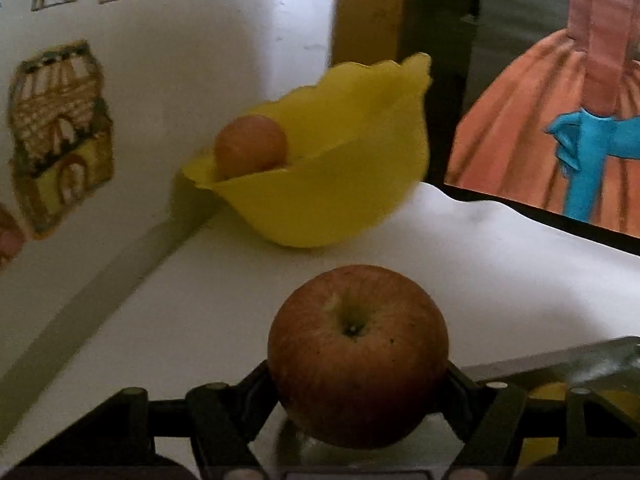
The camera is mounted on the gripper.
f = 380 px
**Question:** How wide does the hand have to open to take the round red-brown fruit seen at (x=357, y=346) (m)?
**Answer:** 0.061 m

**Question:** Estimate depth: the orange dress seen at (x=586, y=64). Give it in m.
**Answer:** 0.499 m

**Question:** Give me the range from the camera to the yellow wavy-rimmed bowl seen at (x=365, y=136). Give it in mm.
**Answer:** 218 mm

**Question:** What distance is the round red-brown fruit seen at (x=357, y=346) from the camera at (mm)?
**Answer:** 119 mm

